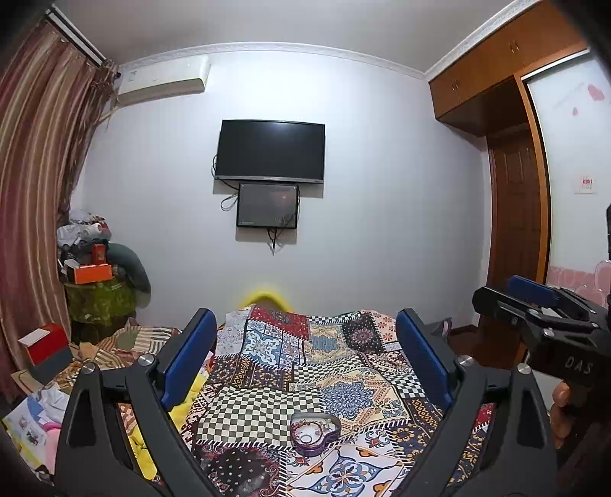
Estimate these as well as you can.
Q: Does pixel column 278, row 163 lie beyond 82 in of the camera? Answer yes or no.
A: no
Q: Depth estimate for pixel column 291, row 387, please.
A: Estimated at 53.0 cm.
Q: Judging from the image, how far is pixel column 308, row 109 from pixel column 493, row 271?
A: That's roughly 217.6 cm.
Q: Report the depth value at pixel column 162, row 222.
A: Close to 145.2 cm.
